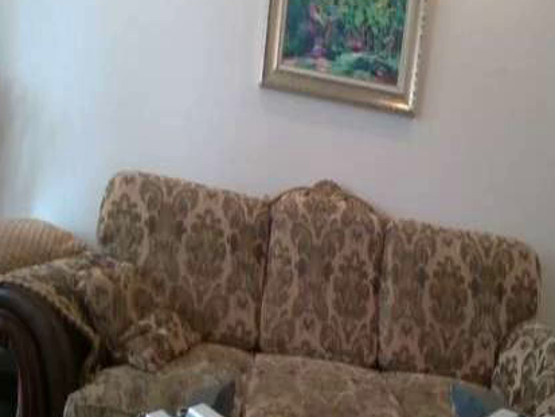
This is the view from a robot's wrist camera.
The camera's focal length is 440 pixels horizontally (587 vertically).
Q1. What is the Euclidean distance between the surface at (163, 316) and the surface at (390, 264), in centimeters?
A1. approx. 99.0 cm

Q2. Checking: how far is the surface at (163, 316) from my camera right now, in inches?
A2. approx. 65.7 in

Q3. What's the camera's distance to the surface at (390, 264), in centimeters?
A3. approx. 194.9 cm

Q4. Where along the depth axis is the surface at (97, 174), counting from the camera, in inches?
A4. approx. 89.4 in

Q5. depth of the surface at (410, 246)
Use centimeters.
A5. approx. 194.9 cm

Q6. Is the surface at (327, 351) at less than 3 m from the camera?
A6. yep

